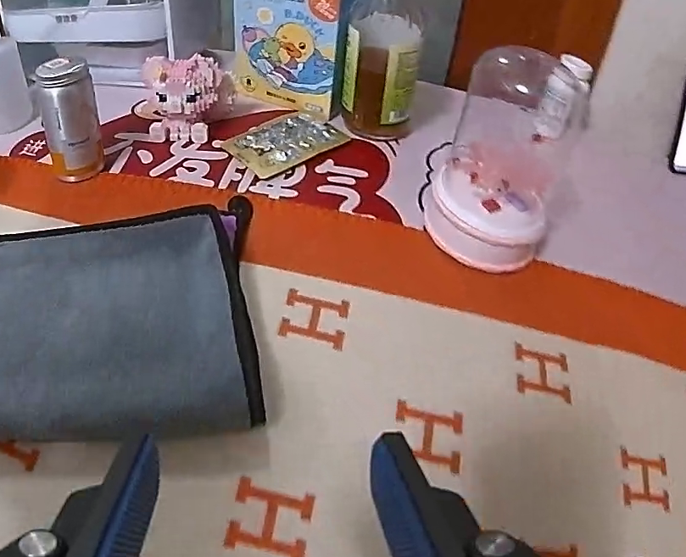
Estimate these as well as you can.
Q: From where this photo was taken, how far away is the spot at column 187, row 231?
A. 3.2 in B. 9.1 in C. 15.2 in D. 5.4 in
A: C.
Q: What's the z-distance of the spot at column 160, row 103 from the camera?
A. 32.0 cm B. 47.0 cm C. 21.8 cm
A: B.
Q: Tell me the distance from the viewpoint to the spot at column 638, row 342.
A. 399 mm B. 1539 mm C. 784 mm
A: A.
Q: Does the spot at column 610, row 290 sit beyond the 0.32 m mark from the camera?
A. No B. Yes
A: B.
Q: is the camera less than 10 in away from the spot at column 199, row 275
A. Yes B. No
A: B.
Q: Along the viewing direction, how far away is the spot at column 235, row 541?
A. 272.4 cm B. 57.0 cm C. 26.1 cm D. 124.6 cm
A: C.
